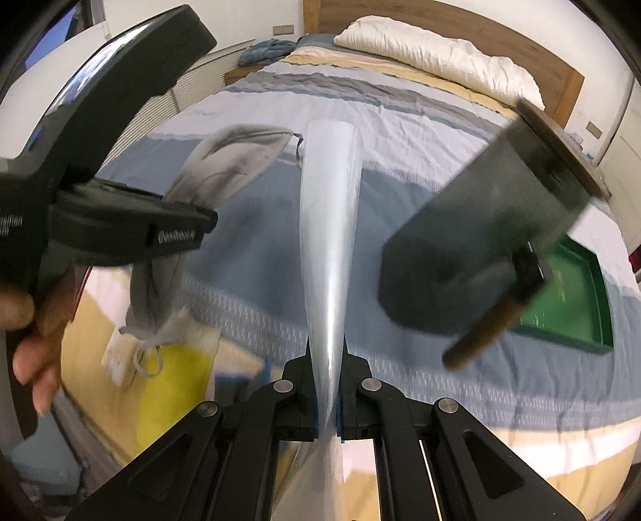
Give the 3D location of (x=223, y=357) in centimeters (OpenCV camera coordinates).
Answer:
(-12.2, 9.9, 26.9)

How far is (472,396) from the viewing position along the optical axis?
0.793 ft

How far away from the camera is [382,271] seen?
0.325 m

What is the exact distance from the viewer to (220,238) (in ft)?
1.163

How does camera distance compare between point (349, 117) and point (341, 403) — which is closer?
point (341, 403)

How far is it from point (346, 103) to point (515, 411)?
31.82 inches

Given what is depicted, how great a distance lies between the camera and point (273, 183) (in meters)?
0.413

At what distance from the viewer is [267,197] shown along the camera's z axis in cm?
39.6

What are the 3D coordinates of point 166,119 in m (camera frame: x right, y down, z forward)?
(-0.964, -0.941, 1.050)

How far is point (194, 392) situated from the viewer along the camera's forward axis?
0.244m

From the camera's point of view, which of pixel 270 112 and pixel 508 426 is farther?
pixel 270 112

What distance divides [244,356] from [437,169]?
476mm

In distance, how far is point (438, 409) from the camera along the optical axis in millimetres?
65

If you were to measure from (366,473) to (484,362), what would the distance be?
0.200 meters

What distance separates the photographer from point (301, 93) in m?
0.659

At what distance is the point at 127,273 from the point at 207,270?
174 mm

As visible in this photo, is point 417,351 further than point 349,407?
Yes
